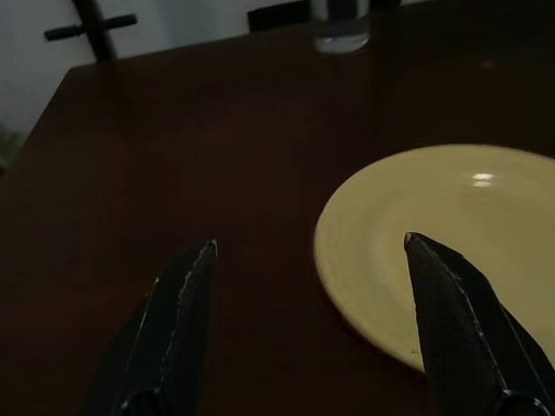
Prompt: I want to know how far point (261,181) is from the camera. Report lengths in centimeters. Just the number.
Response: 37.1

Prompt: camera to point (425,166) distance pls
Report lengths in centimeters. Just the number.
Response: 33.9

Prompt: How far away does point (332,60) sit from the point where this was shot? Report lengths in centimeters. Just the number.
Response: 54.4

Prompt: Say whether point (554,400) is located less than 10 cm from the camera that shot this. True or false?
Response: true

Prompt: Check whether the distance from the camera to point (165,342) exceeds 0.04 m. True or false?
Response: true

